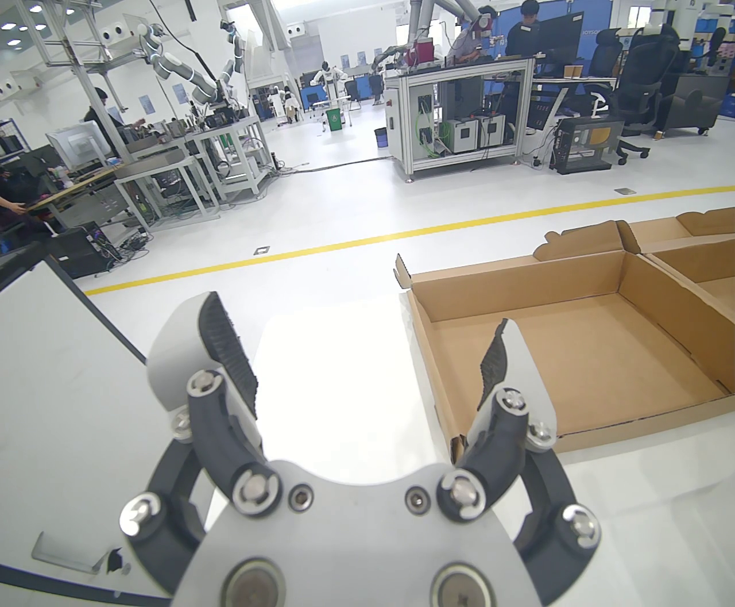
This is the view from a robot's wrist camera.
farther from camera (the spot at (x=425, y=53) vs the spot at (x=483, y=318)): The spot at (x=425, y=53)
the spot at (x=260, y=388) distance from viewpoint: 0.38 meters
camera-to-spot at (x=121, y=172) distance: 2.90 meters
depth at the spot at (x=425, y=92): 2.53 meters
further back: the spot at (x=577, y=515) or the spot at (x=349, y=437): The spot at (x=349, y=437)
